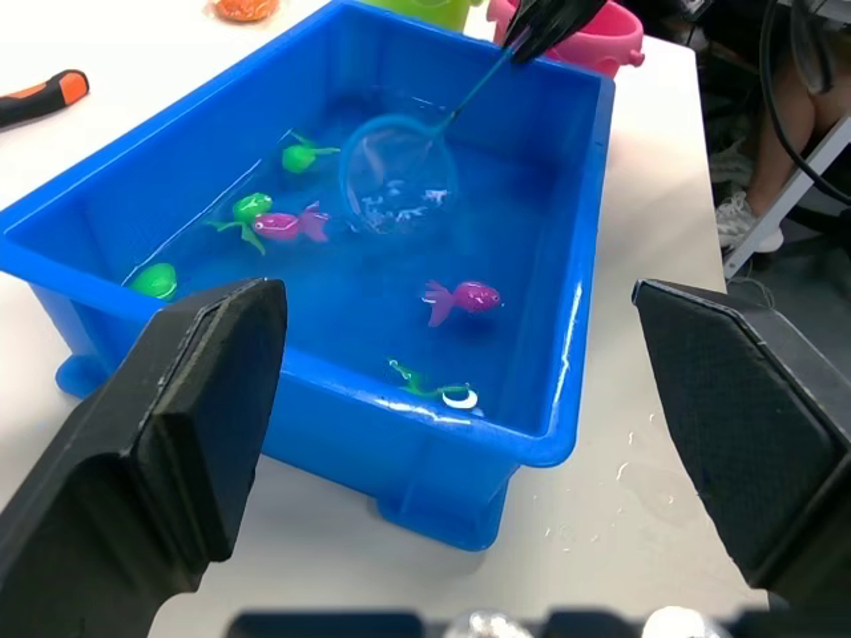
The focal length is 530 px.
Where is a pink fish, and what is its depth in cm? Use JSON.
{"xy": [279, 226], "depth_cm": 26.8}
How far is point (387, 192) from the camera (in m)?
0.304
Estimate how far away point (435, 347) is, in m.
0.244
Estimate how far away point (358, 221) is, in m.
0.288
